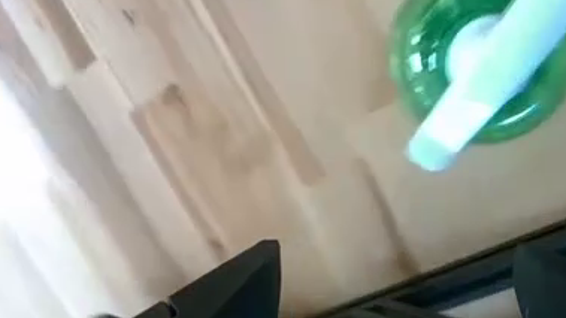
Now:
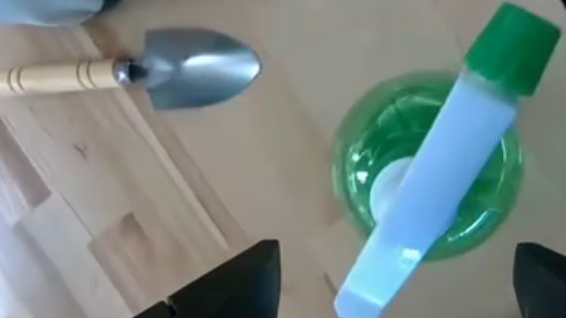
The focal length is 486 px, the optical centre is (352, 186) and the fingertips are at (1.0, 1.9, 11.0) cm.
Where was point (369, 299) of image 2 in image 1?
[443, 144]
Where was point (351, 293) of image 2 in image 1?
[426, 138]
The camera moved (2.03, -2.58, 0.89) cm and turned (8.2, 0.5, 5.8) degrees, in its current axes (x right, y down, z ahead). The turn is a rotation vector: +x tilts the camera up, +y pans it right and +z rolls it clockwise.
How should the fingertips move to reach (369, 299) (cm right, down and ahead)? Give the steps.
In image 1: (443, 144)
Lens distortion: small
Without the rotation = (443, 144) rotated by (-8.2, -0.5, -5.8) degrees = (437, 205)
Parallax in y = 205 - 299 = -94 px
Pixels from centre = 205 - 186 = 19 px
Depth = (focal length * move down - pixels from centre * move ahead) / parallax = (486 * (-2.58) - 19 * 0.89) / (-94) = (-1253.88 - 16.91) / (-94) = -1270.79 / (-94) = 13.5 cm
Right of the camera = (x - centre x) * depth / focal length = (369 - 352) * 13.5 / 486 = 0.5 cm
Down from the camera = (y - centre y) * depth / focal length = (299 - 186) * 13.5 / 486 = 3.1 cm
From the fingertips = (right, down, depth) - fingertips = (0.5, 3.1, 13.5) - (1.0, 1.9, 11.0) = (-0.5, 1.2, 2.5) cm
Between the fingers? no
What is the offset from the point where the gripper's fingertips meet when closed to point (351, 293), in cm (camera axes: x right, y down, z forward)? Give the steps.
In image 1: (426, 138)
Lens distortion: small
Without the rotation = (426, 138) rotated by (-8.2, -0.5, -5.8) degrees = (420, 201)
Parallax in y = 201 - 293 = -92 px
Pixels from centre = 201 - 186 = 15 px
Depth = (focal length * move down - pixels from centre * move ahead) / parallax = (486 * (-2.58) - 15 * 0.89) / (-92) = (-1253.88 - 13.35) / (-92) = -1267.23 / (-92) = 13.8 cm
Right of the camera = (x - centre x) * depth / focal length = (351 - 352) * 13.8 / 486 = 0.0 cm
Down from the camera = (y - centre y) * depth / focal length = (293 - 186) * 13.8 / 486 = 3.0 cm
From the fingertips = (right, down, depth) - fingertips = (0.0, 3.0, 13.8) - (1.0, 1.9, 11.0) = (-1.0, 1.1, 2.8) cm
Between the fingers? no
